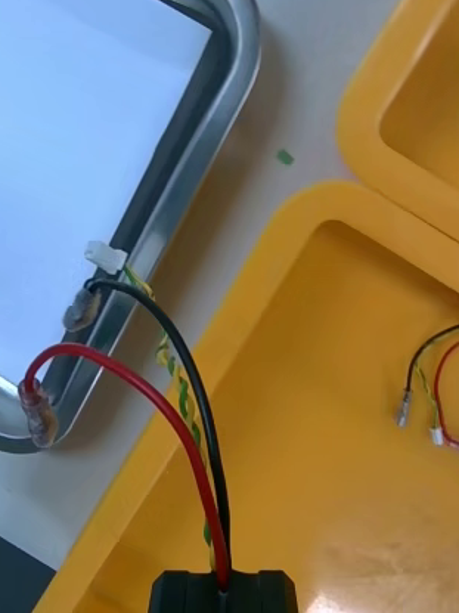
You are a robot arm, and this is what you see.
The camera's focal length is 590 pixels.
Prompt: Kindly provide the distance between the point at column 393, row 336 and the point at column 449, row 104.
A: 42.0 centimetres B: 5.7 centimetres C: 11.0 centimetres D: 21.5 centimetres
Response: C

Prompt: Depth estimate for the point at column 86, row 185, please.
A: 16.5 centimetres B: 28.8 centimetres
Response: B

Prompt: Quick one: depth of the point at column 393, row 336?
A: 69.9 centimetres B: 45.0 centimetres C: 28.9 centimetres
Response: C

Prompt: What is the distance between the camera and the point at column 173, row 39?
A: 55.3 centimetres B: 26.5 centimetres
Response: B

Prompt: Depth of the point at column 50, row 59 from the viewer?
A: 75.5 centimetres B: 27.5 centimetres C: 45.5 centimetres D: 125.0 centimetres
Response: B

